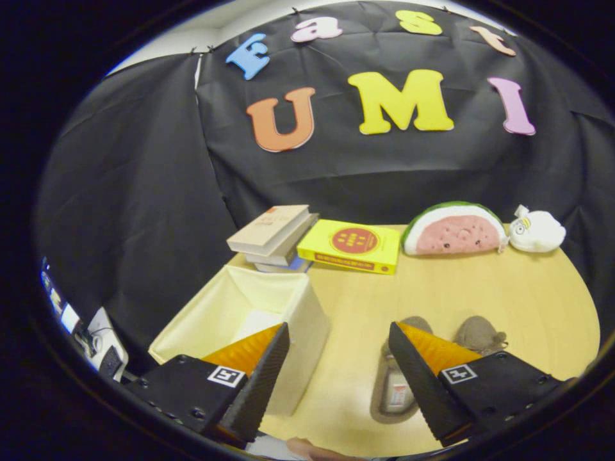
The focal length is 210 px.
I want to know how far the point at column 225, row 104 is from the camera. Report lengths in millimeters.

Roughly 861 mm.

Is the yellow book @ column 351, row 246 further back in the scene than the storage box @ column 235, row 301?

yes

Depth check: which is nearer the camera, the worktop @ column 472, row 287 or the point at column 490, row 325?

It looks like the point at column 490, row 325 is nearer.

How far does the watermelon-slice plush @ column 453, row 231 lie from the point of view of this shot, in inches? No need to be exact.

About 17 in.

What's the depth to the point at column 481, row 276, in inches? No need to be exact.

Estimated at 14 in.

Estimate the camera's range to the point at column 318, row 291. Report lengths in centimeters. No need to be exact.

I'd estimate 47 cm.

